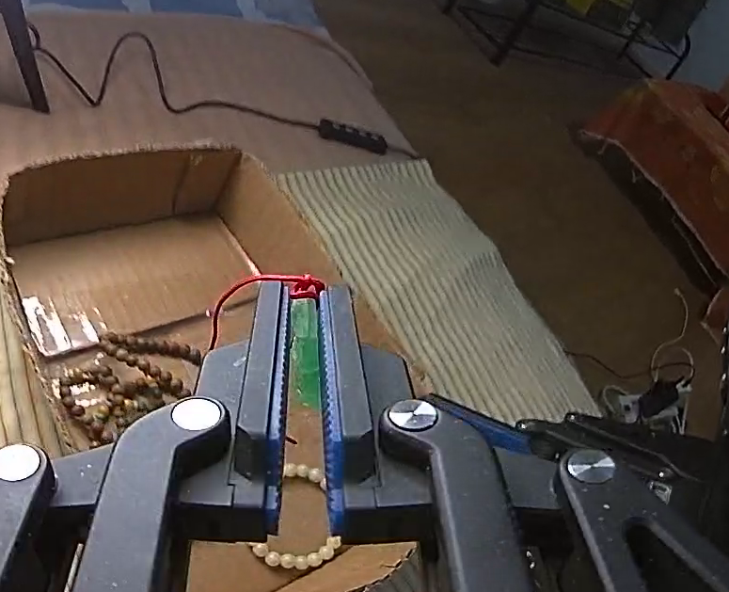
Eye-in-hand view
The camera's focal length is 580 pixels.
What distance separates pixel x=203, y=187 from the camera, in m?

Pixel x=203, y=187 sits about 0.370 metres away.

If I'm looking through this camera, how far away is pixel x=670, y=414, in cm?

It's about 98.6 centimetres away.

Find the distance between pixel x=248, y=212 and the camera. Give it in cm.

Depth: 37.5 centimetres.

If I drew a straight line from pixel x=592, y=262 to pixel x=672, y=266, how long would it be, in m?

About 0.388 metres apart.

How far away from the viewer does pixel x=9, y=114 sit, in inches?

Looks like 14.3 inches.

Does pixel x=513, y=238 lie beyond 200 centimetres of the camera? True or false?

False

